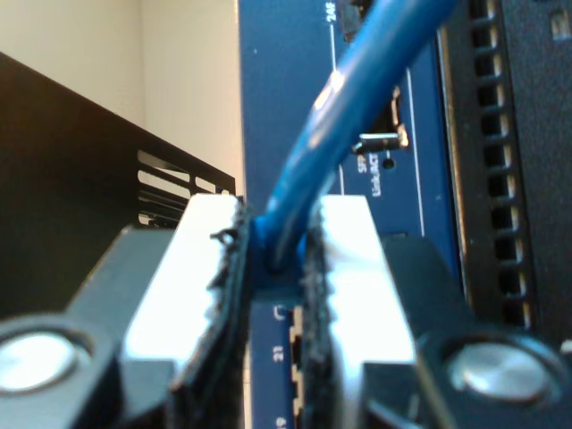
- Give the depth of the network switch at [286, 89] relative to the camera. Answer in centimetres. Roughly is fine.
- 12 cm
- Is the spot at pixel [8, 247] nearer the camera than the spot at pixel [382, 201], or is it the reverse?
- the spot at pixel [382, 201]
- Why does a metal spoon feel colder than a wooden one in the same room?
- Metal conducts heat away from your hand faster than wood does.
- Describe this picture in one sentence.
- A gripper with two white-faced fingers holds a blue cable in front of a dark blue equipment panel with white printed labels.
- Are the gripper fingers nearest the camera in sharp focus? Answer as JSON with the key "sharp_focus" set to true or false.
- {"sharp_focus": false}
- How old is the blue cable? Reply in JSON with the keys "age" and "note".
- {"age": null, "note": "The photo can't show how old the cable is."}
